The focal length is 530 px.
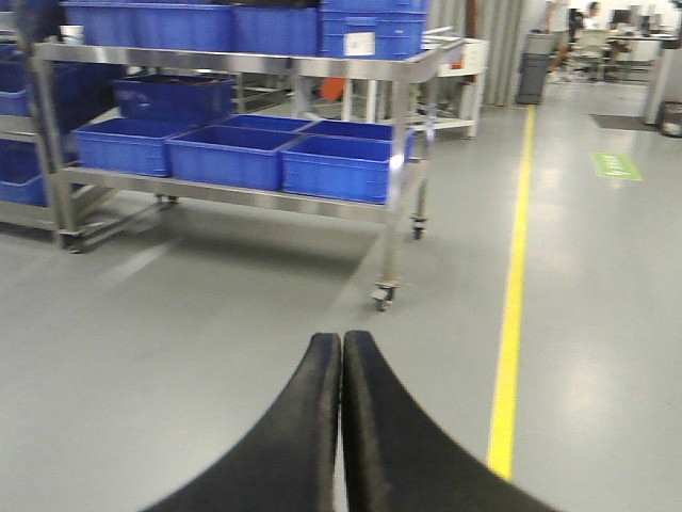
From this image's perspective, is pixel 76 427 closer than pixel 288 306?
Yes

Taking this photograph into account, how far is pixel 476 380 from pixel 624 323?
0.865 m

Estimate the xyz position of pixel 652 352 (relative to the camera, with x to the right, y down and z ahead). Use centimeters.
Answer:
(107.3, 38.7, 178.9)

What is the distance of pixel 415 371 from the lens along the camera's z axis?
1.458 m

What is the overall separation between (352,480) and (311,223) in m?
2.732

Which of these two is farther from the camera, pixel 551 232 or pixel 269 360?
pixel 551 232

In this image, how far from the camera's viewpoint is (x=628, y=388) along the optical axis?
1.606m

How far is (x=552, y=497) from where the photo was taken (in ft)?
4.031

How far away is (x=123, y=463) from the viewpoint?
1134mm

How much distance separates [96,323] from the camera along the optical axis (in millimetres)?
1876

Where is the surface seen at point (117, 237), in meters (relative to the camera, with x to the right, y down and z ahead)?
(-1.050, -0.004, 2.562)

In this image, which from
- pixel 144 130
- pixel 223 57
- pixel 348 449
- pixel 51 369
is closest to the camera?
pixel 348 449

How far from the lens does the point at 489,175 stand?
3.693 meters

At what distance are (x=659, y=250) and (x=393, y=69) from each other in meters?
1.793

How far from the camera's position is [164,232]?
2.649 m

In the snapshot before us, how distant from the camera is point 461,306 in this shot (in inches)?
79.94

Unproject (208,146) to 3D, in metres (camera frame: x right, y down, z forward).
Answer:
(-0.500, -0.360, 2.077)

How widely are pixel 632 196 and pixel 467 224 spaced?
1318mm

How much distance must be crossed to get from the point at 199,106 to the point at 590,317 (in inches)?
74.10

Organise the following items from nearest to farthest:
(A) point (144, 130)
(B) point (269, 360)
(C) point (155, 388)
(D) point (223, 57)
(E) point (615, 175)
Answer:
(C) point (155, 388) → (B) point (269, 360) → (D) point (223, 57) → (A) point (144, 130) → (E) point (615, 175)

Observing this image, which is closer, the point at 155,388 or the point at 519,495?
the point at 519,495

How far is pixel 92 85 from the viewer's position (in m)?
2.459

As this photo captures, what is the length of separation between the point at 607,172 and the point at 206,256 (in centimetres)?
303.2
